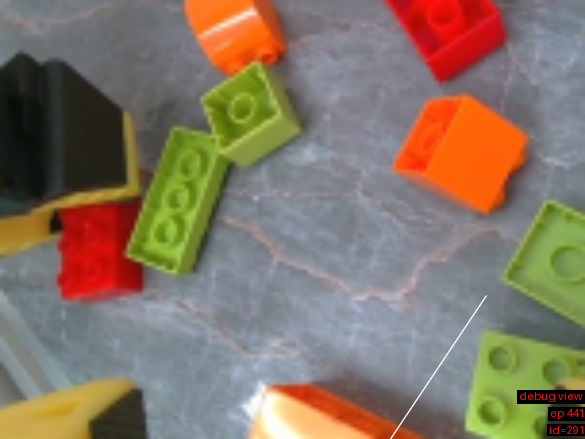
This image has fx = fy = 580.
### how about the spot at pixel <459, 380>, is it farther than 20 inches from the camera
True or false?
False.

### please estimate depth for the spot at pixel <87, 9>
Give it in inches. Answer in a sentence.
The depth is 13.8 inches.

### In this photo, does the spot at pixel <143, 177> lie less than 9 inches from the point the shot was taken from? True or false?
False.

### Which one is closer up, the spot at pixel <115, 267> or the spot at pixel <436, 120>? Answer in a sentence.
The spot at pixel <436, 120> is closer to the camera.

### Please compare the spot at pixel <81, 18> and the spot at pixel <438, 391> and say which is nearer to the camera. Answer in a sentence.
The spot at pixel <438, 391> is nearer the lens.

